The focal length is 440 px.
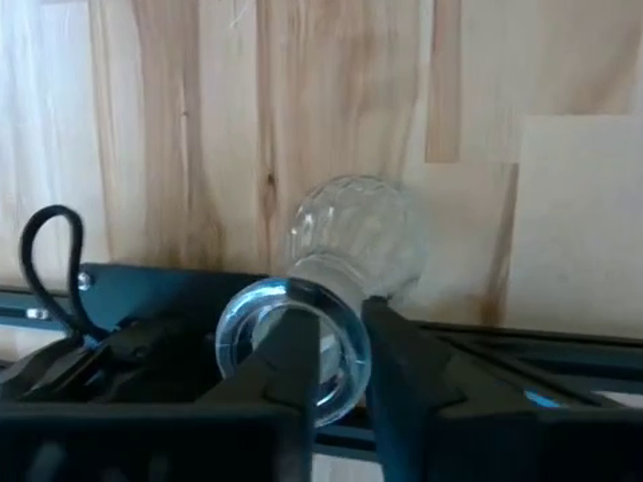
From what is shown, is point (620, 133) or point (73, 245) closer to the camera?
point (620, 133)

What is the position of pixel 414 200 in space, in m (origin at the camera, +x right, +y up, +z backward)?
(0.046, 0.020, -0.218)

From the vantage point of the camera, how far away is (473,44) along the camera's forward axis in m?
0.20

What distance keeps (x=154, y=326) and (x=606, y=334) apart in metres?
0.23

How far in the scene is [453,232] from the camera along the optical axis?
217 millimetres

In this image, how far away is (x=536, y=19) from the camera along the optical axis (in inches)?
7.72

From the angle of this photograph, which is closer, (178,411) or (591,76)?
(178,411)

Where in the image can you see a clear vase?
[348, 261]

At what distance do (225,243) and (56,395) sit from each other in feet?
0.40

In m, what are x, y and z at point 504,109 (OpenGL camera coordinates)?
(0.084, 0.061, -0.204)

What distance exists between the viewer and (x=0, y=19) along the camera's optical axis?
9.38 inches

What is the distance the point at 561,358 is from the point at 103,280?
23.7cm

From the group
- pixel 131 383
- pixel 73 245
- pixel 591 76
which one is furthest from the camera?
pixel 73 245

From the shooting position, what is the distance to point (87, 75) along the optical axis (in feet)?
0.77

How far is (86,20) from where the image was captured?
0.23 m

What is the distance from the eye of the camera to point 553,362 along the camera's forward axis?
203mm

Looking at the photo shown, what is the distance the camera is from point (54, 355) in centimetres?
16.9

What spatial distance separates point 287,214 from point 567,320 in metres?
0.15
